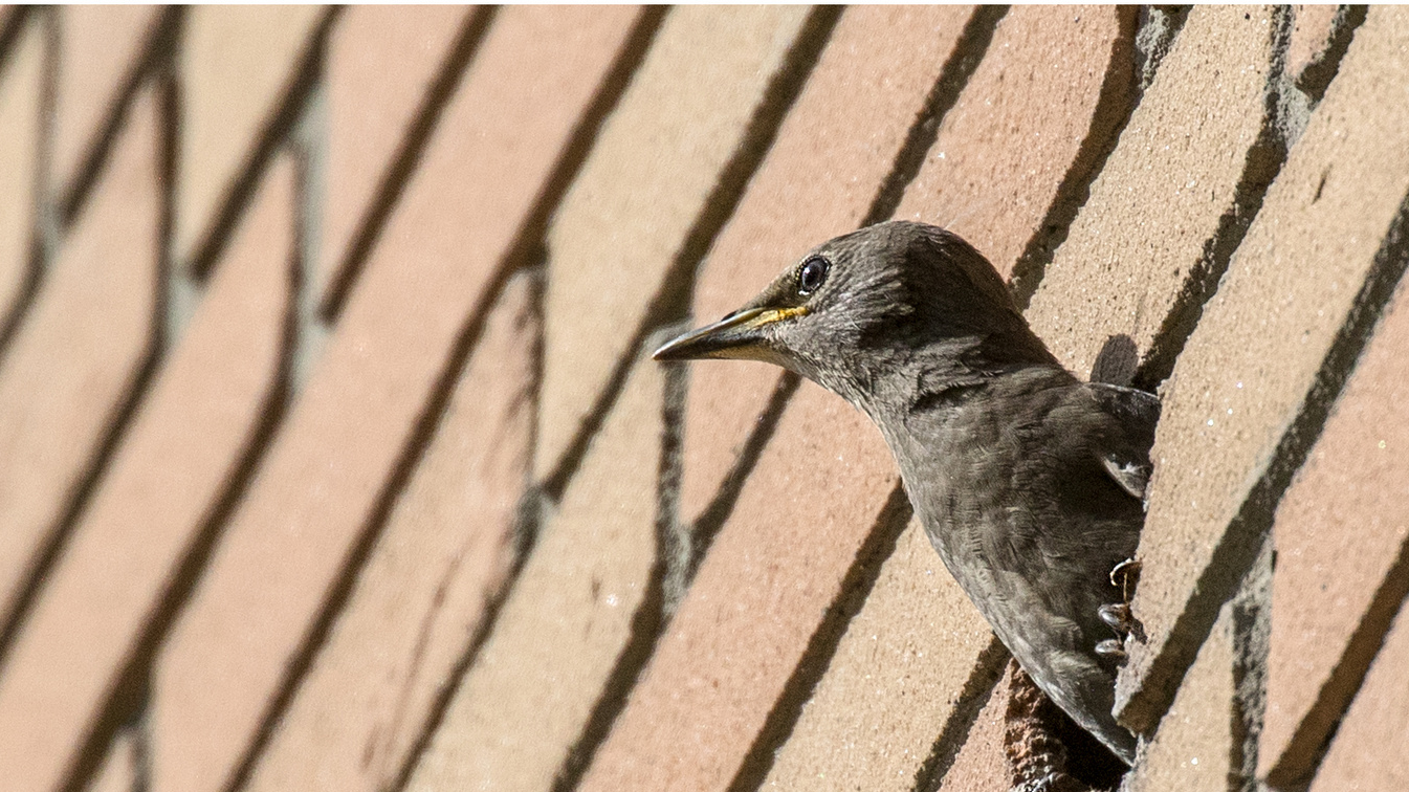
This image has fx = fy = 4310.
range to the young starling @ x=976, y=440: 26.5 inches
